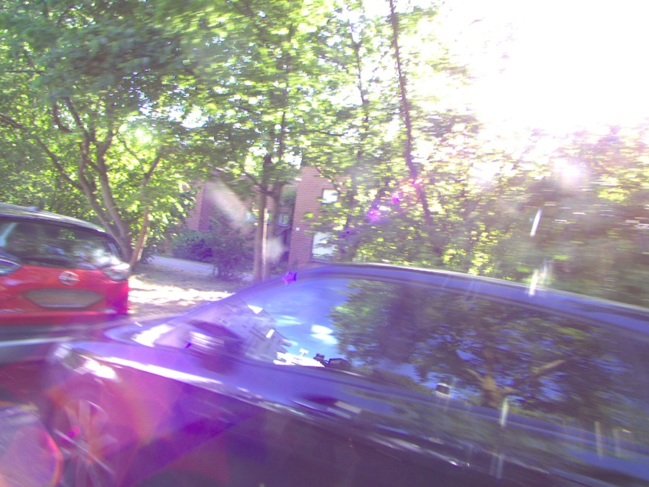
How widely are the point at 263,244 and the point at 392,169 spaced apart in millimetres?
4839

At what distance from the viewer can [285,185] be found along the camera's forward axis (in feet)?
22.8

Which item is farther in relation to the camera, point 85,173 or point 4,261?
point 85,173

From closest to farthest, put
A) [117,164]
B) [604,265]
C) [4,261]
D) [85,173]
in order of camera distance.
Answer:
[4,261] < [604,265] < [85,173] < [117,164]

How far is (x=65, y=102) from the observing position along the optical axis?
4598mm

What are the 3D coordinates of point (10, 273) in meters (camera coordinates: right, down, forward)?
(-2.46, 0.23, 3.09)

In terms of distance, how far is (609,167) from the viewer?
12.6 ft

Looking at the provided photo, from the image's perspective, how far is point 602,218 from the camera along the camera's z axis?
383 centimetres

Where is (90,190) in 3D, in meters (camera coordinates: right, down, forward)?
(-6.55, -1.43, 11.12)

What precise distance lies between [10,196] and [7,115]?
2.14 metres

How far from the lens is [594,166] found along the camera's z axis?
3892 millimetres

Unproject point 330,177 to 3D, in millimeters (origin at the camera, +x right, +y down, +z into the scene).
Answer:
(147, -1687, 10722)

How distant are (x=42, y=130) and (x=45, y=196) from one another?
2.42m

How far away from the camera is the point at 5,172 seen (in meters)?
12.3

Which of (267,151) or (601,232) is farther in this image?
(267,151)

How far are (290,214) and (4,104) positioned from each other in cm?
1486

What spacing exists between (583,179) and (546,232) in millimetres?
642

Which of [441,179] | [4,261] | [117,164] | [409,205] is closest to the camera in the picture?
[4,261]

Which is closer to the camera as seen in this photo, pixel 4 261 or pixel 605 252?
pixel 4 261

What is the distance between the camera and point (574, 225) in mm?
4280

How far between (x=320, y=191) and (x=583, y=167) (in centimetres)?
1900

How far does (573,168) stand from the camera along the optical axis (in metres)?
3.99

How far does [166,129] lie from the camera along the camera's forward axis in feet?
19.9
